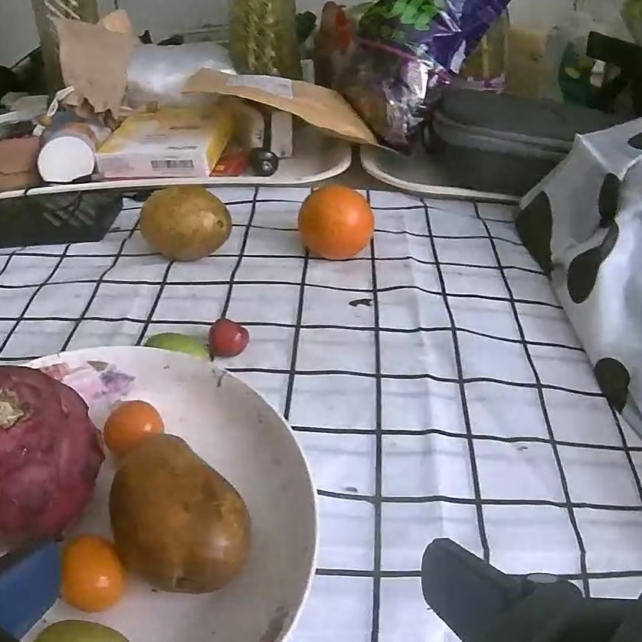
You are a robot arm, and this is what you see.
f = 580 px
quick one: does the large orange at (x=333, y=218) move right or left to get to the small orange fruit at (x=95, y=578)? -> Left
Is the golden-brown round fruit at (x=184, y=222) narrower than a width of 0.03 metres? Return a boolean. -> False
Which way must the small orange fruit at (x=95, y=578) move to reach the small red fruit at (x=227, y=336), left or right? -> Right
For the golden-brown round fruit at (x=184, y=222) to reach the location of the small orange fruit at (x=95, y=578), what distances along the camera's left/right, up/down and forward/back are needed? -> Left: 0.016 metres, down: 0.186 metres, back: 0.163 metres
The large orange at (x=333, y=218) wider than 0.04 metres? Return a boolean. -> True
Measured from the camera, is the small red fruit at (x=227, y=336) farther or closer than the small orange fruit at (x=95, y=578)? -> Farther
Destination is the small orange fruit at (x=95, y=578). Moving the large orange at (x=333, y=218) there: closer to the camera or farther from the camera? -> Closer
